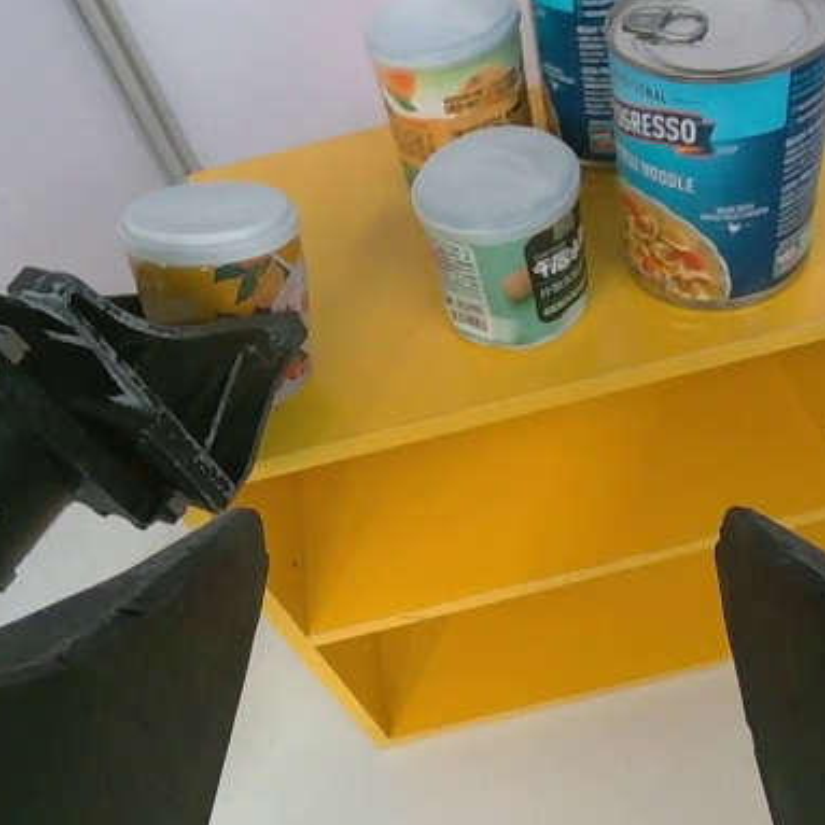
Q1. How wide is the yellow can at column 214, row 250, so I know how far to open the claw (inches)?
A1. 2.5 in

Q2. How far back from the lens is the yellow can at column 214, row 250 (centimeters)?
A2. 29.9 cm

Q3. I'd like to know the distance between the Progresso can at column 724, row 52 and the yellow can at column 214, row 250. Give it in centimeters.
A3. 19.6 cm

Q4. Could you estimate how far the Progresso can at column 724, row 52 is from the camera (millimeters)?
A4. 299 mm

